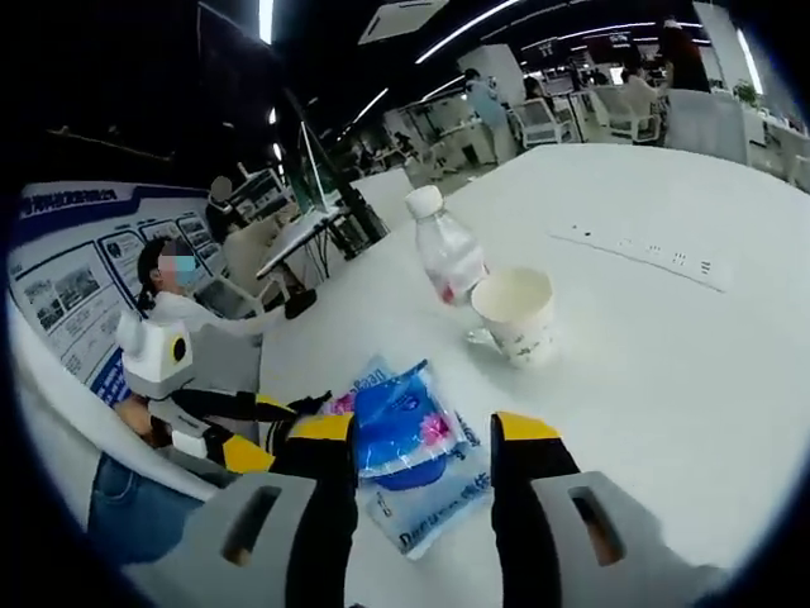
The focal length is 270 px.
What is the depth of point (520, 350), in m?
0.22
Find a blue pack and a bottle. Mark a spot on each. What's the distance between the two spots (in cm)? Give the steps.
Blue pack: pixel (403, 436), depth ≈ 21.7 cm
Bottle: pixel (447, 255), depth ≈ 23.1 cm
Difference across the image ≈ 16.7 cm
Depth difference = 23.1 − 21.7 = 1.4 cm
Straight-line distance = √(difference across the image² + depth difference²) = √(16.7² + 1.4²) = 16.8 cm
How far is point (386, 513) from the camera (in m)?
0.17
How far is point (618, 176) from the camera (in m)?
0.44
